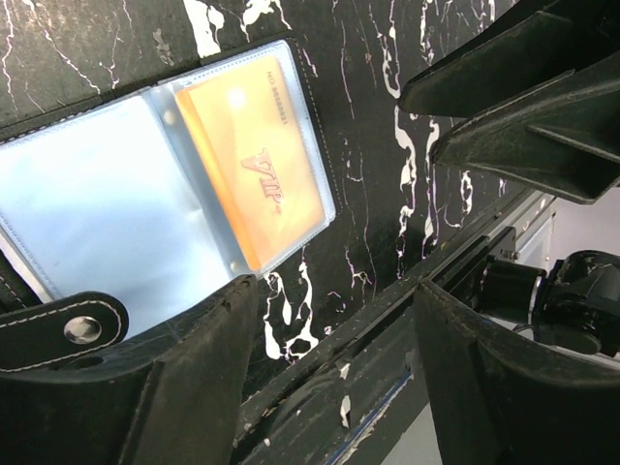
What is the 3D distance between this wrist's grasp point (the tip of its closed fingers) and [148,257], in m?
0.07

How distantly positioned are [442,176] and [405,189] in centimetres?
5.9

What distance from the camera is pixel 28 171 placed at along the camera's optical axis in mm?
134

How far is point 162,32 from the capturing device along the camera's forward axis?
0.540 ft

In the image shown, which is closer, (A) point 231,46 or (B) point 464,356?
(B) point 464,356

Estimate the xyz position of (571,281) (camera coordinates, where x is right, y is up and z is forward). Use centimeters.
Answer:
(23.9, -4.5, 36.4)

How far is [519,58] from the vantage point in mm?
178

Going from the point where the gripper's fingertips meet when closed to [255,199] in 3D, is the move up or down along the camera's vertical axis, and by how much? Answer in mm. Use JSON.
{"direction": "up", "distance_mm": 35}

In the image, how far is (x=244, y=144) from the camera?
18.7 cm

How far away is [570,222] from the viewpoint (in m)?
0.63

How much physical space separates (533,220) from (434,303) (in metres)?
0.54

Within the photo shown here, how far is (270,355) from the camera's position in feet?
0.77

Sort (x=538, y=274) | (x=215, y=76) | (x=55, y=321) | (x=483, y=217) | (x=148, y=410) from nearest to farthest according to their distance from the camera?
1. (x=148, y=410)
2. (x=55, y=321)
3. (x=215, y=76)
4. (x=538, y=274)
5. (x=483, y=217)

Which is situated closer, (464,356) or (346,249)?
(464,356)

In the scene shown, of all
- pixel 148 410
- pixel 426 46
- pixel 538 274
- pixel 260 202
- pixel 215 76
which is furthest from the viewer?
pixel 538 274

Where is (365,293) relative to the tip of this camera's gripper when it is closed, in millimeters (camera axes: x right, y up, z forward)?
(31, -24, 145)

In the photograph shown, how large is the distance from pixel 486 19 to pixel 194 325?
39.1 cm

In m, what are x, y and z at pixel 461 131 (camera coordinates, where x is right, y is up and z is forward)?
(0.057, 0.038, 0.152)

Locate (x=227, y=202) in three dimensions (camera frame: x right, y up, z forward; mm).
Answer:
(-36, 13, 186)

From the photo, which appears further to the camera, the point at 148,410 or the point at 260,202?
the point at 260,202

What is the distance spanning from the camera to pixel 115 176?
0.15 metres

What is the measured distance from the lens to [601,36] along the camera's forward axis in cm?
17.4

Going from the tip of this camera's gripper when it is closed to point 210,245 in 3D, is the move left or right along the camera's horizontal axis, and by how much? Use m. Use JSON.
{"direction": "left", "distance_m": 0.051}

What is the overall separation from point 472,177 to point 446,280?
0.10 metres

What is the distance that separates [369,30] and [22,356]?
0.771 feet

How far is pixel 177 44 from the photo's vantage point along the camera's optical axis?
0.17 metres

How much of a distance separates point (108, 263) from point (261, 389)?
119 millimetres
